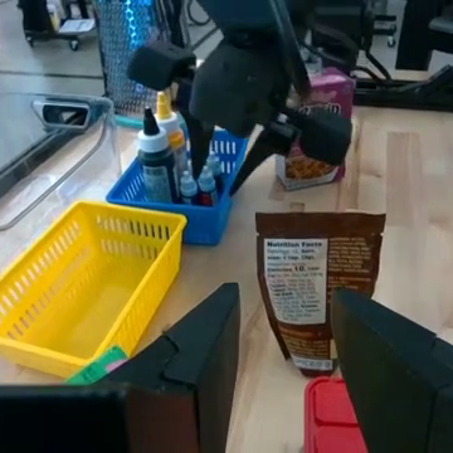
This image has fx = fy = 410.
Operator: Does aligning the hand with the brown pouch @ (315, 296) involve moving right?
(A) No (B) Yes
Robot: (B) Yes
Operator: How far to the side of the end effector does the empty yellow basket @ (76, 283) lie?
(A) 17 centimetres left (B) 17 centimetres right
Robot: (A) 17 centimetres left
Operator: How far past the fingertips, in the pointing direction, is the empty yellow basket @ (76, 283)?
(A) 45 centimetres (B) 23 centimetres (C) 12 centimetres (D) 86 centimetres
Robot: (B) 23 centimetres
Operator: Please estimate how far the brown pouch @ (315, 296) lies ahead of the gripper tips along its pointing axis.
(A) 39 centimetres (B) 14 centimetres (C) 24 centimetres (D) 65 centimetres
Robot: (B) 14 centimetres
